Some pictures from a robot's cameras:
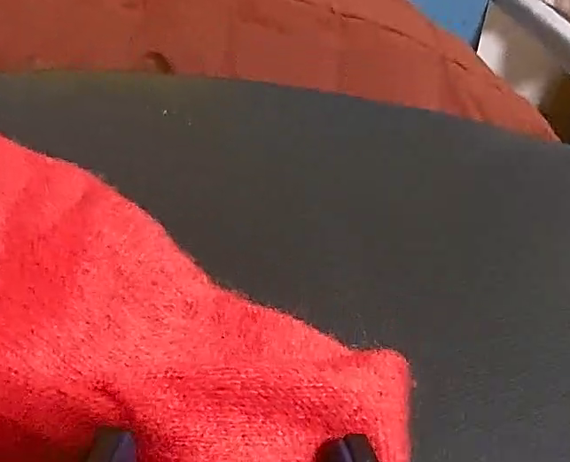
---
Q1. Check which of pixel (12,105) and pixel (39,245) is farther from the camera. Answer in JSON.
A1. {"answer": "pixel (12,105)"}

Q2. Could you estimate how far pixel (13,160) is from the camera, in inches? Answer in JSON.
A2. {"answer_in": 7}

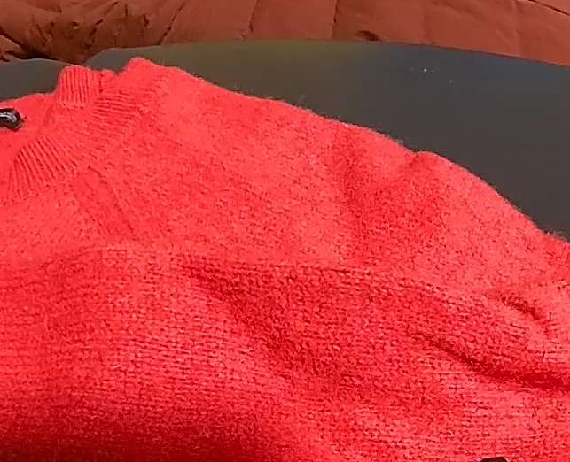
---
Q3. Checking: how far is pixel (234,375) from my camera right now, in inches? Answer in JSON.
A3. {"answer_in": 4}

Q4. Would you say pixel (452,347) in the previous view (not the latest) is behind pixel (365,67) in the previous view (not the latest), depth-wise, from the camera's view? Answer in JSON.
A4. {"answer": false}

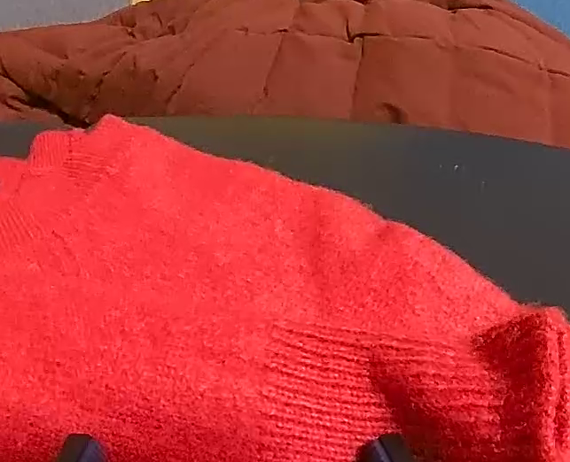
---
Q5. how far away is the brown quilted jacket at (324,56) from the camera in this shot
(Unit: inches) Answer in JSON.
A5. {"answer_in": 16}

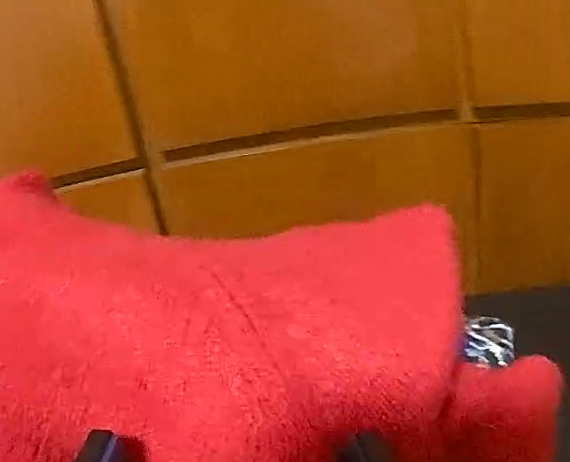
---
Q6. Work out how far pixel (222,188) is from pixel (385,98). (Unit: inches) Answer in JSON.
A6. {"answer_in": 8}

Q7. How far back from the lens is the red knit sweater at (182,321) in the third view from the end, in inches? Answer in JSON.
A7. {"answer_in": 4}

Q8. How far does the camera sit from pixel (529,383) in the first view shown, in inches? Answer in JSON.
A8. {"answer_in": 6}

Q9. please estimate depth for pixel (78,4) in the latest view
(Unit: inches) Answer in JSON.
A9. {"answer_in": 21}

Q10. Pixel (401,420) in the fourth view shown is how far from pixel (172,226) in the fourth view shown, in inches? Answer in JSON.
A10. {"answer_in": 22}

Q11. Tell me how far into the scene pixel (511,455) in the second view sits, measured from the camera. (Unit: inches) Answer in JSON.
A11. {"answer_in": 4}

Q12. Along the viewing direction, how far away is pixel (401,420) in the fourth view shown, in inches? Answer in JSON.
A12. {"answer_in": 4}

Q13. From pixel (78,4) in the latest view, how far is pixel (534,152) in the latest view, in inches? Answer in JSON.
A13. {"answer_in": 22}

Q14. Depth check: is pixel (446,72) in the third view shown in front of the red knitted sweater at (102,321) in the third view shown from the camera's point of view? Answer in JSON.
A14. {"answer": false}

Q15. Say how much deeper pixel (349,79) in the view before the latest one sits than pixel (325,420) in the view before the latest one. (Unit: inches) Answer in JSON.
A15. {"answer_in": 11}

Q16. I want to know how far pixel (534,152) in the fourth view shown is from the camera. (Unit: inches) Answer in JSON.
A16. {"answer_in": 24}

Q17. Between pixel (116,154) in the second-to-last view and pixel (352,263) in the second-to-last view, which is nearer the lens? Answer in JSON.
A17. {"answer": "pixel (352,263) in the second-to-last view"}

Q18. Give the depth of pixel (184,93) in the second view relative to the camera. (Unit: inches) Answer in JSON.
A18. {"answer_in": 9}

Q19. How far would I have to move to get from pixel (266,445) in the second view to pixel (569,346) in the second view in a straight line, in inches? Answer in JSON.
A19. {"answer_in": 3}

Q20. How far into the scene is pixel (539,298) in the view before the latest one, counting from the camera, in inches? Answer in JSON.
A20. {"answer_in": 7}

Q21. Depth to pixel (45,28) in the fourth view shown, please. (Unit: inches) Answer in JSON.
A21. {"answer_in": 21}

